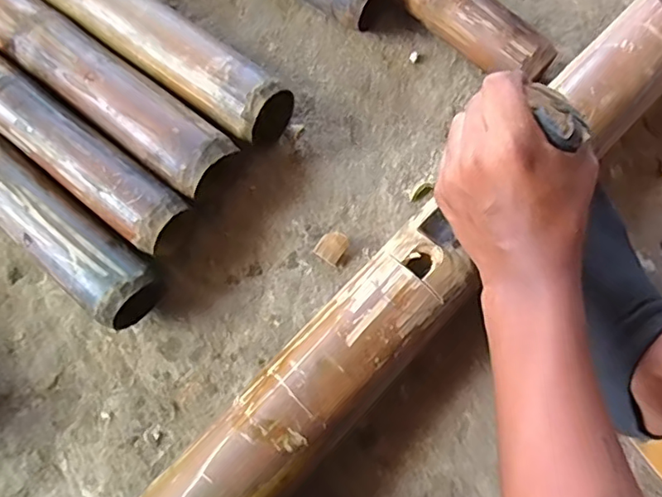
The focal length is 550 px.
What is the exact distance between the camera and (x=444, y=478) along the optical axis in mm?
453

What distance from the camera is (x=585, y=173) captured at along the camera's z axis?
31.9cm

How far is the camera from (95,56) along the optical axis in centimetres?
48.6

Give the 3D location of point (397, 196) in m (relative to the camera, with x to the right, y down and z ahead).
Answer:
(0.062, -0.048, 0.515)

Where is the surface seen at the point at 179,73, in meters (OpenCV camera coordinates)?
(-0.131, -0.151, 0.477)

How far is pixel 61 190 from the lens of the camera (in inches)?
18.31

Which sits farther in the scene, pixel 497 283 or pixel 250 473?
pixel 250 473

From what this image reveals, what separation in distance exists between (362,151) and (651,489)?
38.1 centimetres

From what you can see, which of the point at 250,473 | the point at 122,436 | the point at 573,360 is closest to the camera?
the point at 573,360

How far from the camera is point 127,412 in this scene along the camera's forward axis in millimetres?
455

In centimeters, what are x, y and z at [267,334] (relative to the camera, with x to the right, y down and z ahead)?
(-5.4, 7.3, 47.4)

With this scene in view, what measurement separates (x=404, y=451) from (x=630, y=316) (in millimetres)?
204

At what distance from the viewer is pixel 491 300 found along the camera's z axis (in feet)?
1.075

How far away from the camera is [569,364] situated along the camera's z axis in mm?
286

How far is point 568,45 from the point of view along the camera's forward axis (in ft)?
1.869

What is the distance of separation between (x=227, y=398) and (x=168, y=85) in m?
0.277

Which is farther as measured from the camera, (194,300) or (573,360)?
(194,300)

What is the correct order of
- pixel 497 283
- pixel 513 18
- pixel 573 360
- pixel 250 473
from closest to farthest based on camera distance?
pixel 573 360 < pixel 497 283 < pixel 250 473 < pixel 513 18

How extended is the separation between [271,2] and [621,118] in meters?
0.360

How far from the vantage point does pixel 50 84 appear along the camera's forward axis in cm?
49.0

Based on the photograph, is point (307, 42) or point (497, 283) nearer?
point (497, 283)

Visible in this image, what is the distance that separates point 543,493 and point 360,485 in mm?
221

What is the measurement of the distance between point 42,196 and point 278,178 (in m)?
0.196
